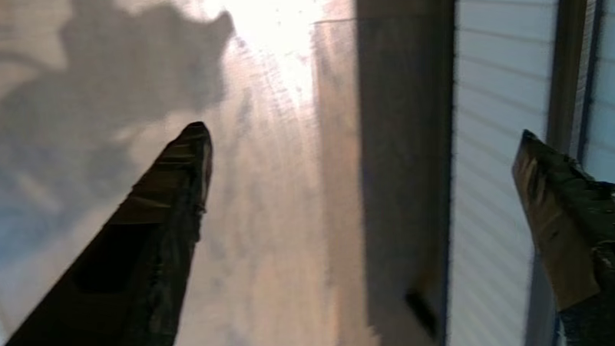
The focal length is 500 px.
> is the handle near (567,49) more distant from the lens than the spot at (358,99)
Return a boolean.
false
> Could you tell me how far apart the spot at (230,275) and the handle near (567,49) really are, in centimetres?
41.0 centimetres
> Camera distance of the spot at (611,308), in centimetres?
8.7 centimetres
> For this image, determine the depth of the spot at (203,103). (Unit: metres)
0.480 metres
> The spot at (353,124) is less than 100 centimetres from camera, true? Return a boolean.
true
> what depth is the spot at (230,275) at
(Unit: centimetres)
54.6 centimetres
